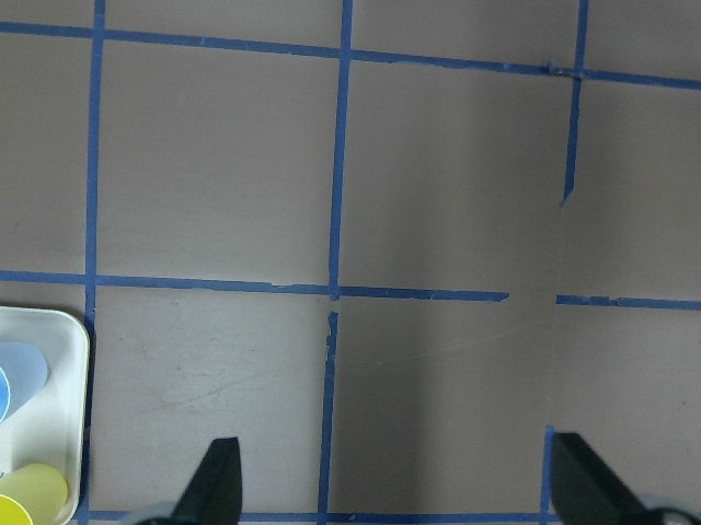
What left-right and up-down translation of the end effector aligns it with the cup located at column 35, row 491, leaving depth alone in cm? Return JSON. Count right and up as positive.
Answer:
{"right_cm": -30.3, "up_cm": -18.1}
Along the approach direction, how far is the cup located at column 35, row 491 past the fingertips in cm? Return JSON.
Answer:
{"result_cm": 27.6}
